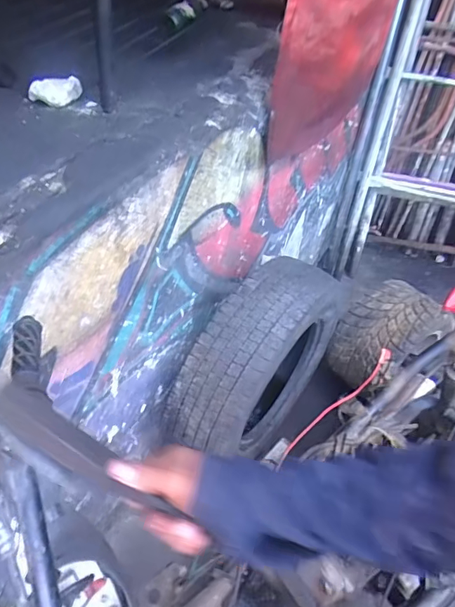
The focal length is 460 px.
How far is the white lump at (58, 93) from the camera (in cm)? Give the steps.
Endpoints: (28, 96), (82, 90)
Real size ~ 11.2 cm
Size in pixels = sqrt((82 - 28)**2 + (96 - 90)**2) = 54 px
Distance from the camera = focal length * real size / size in pixels = 460 * 11.2 / 54 = 95.4 cm
